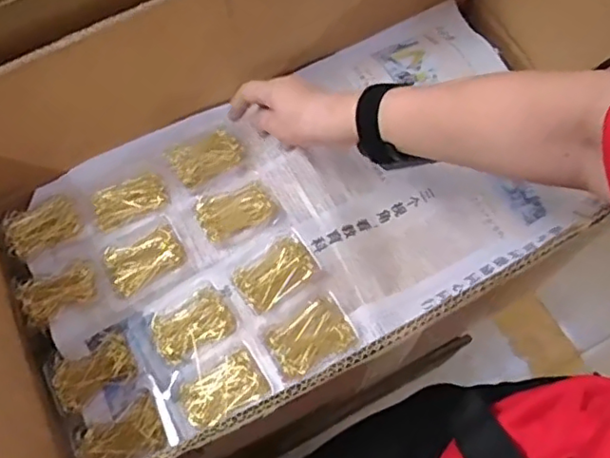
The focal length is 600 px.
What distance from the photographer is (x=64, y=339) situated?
1.877ft

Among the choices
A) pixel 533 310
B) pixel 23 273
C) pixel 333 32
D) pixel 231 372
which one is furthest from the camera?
pixel 533 310

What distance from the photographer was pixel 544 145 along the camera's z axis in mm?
397

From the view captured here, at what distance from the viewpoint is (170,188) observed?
61.2 cm

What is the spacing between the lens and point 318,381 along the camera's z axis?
0.385 m

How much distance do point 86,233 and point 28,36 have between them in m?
0.213

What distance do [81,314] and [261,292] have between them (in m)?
0.174

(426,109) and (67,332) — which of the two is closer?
(426,109)

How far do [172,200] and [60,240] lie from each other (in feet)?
0.384

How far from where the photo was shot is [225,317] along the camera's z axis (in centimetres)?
55.6

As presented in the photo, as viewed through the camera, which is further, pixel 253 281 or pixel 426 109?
pixel 253 281

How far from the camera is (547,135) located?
392mm

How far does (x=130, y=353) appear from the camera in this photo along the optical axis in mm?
548

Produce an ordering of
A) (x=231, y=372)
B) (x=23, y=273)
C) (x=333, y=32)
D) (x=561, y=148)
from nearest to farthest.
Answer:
(x=561, y=148) → (x=231, y=372) → (x=23, y=273) → (x=333, y=32)

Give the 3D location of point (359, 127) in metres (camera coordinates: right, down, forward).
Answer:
(0.045, -0.083, 0.488)

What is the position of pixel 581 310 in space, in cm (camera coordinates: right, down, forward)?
(50.3, 14.7, 108.8)

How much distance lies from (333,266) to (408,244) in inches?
3.08

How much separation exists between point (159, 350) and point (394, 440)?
0.735ft

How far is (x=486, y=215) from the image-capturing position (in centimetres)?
60.3

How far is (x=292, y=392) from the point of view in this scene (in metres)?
0.385

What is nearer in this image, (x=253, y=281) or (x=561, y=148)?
(x=561, y=148)

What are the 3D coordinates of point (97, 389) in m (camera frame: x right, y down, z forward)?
(-0.188, 0.145, 0.554)

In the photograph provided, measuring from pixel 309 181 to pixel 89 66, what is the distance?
23.3cm
